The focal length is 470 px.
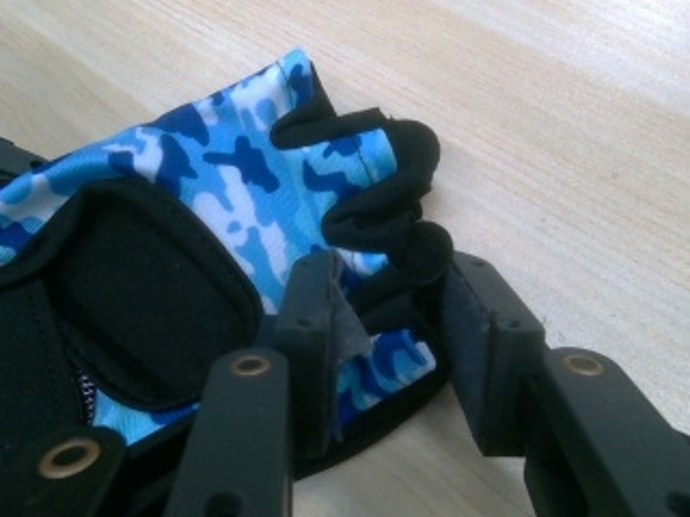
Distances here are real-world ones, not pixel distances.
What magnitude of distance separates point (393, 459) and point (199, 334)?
0.053m

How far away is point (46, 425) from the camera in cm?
7.8

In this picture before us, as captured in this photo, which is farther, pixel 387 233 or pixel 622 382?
pixel 387 233

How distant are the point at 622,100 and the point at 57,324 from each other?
5.72 inches

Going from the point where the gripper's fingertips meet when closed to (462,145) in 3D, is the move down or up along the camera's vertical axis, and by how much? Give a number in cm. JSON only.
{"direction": "up", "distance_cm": 3.8}

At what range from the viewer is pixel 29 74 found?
0.533ft

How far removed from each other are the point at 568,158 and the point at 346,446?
0.302 ft

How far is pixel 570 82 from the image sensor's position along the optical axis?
131 millimetres

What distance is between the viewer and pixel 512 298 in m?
0.076

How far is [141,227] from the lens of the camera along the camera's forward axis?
0.089 m

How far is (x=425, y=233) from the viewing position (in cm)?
9.2

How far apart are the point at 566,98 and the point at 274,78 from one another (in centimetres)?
8.3

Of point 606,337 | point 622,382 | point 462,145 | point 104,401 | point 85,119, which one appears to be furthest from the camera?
point 85,119

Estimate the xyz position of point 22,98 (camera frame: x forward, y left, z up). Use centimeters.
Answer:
(15.9, 11.1, 5.5)

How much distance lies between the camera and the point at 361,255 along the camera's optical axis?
3.54 inches

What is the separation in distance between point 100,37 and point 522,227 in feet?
0.508

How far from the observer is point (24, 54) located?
166mm

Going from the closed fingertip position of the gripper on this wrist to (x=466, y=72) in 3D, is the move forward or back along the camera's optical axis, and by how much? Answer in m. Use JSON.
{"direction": "forward", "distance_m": 0.024}

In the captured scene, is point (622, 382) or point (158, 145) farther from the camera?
point (158, 145)

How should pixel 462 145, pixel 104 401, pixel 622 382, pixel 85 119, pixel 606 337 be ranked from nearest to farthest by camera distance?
pixel 622 382
pixel 104 401
pixel 606 337
pixel 462 145
pixel 85 119

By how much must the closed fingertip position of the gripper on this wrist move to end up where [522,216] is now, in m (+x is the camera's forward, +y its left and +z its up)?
(0.008, -0.037, 0.017)

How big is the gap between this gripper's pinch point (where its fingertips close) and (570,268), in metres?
0.046

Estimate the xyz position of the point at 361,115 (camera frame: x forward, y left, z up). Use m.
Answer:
(0.096, -0.003, 0.029)

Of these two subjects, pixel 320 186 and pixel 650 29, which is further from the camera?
pixel 650 29

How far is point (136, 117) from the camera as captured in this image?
149mm

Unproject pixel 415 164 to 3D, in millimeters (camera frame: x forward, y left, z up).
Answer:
(96, -14, 19)
